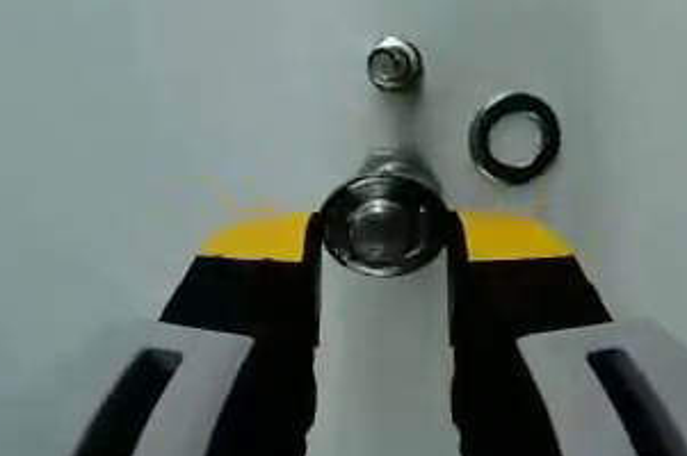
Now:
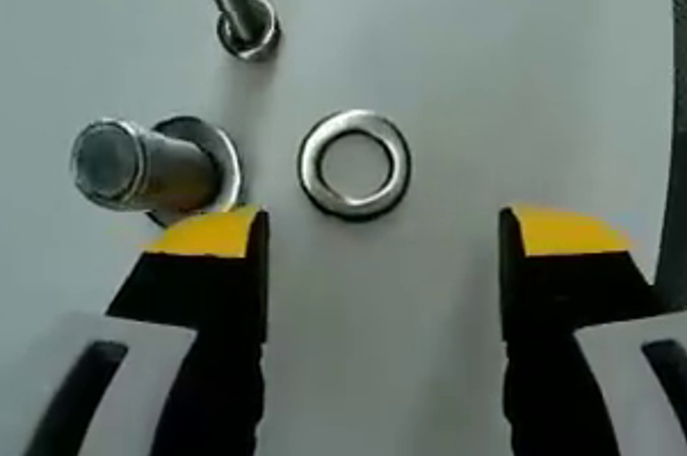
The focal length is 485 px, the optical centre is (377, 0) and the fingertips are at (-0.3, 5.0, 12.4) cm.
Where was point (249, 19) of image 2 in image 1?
[398, 65]
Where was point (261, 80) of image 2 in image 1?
[414, 100]
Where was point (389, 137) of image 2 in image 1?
[534, 107]
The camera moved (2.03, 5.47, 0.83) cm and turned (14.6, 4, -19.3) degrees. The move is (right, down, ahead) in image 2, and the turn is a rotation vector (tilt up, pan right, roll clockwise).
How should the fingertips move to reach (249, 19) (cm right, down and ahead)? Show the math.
Match in image 1: (398, 65)
Lens distortion: small
Without the rotation = (398, 65) rotated by (-14.6, -4, 19.3) degrees = (319, 194)
Shift in y = 194 − 19 = 175 px
Pixels from centre = 194 − 0 = 194 px
Depth = (focal length × move down − pixels from centre × move ahead) ÷ shift = (485 × 5.47 − 194 × 0.83) ÷ 175 = (2652.95 − 161.02) ÷ 175 = 2491.93 ÷ 175 = 14.2 cm
Right of the camera = (x − centre x) × depth ÷ focal length = (249 − 377) × 14.2 ÷ 485 = -3.7 cm
Down from the camera = (y − centre y) × depth ÷ focal length = (19 − 0) × 14.2 ÷ 485 = 0.6 cm
From the fingertips = (right, down, depth) − fingertips = (-3.7, 0.6, 14.2) − (-0.3, 5.0, 12.4) = (-3.4, -4.4, 1.8) cm
Between the fingers? no
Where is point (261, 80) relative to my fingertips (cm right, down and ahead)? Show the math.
Match in image 1: (414, 100)
Lens distortion: small
Without the rotation = (414, 100) rotated by (-14.6, -4, 19.3) degrees = (322, 238)
Shift in y = 238 − 80 = 158 px
Pixels from centre = 238 − 0 = 238 px
Depth = (focal length × move down − pixels from centre × move ahead) ÷ shift = (485 × 5.47 − 238 × 0.83) ÷ 158 = (2652.95 − 197.54) ÷ 158 = 2455.41 ÷ 158 = 15.5 cm
Right of the camera ≈ -3.8 cm
Down from the camera ≈ 2.7 cm
From the fingertips = (right, down, depth) − fingertips = (-3.8, 2.7, 15.5) − (-0.3, 5.0, 12.4) = (-3.5, -2.3, 3.1) cm
Between the fingers? no
